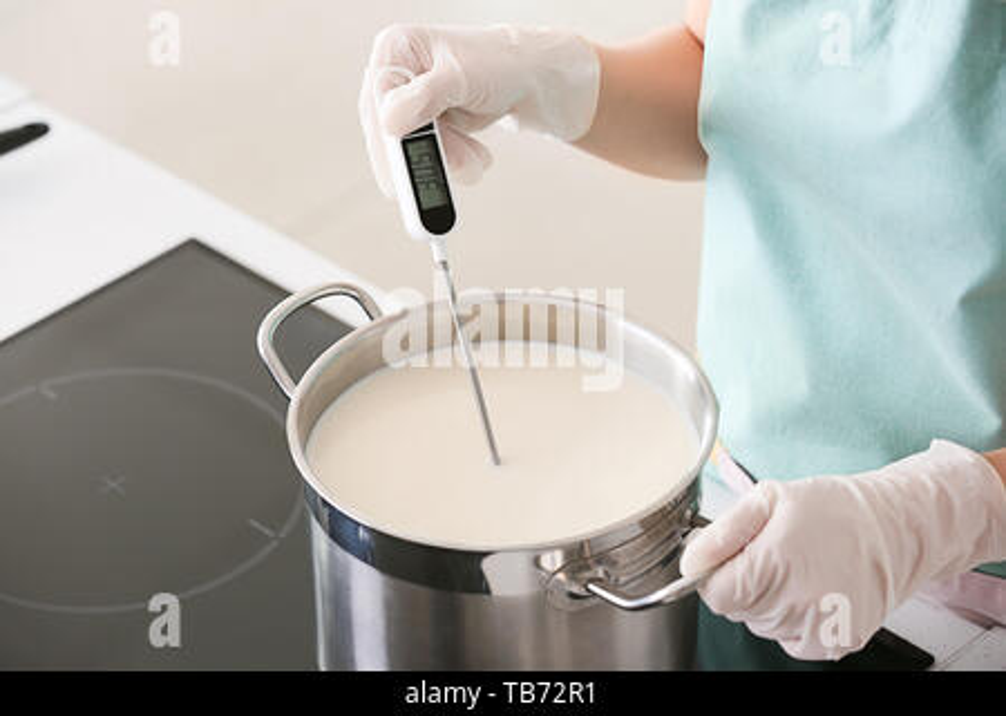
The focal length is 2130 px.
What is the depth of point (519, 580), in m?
1.01
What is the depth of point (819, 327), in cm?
135.8
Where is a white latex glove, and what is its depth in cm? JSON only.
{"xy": [475, 88], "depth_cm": 134.2}
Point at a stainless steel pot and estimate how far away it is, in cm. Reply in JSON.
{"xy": [497, 585], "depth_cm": 101.6}
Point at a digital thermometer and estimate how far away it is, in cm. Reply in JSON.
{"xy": [434, 224], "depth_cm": 120.8}
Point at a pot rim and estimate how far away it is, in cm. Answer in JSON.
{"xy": [475, 300], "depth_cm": 119.6}
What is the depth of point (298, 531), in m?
1.29
